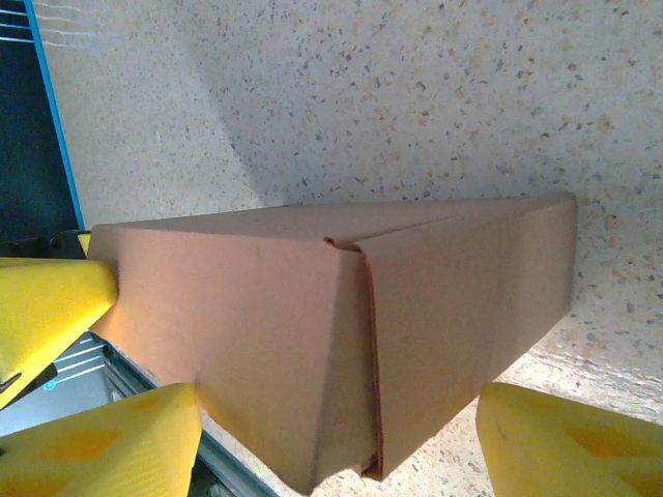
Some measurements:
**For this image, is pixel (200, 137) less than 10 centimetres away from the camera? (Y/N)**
N

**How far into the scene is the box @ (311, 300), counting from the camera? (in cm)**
6.8

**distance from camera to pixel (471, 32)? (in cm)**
14.0

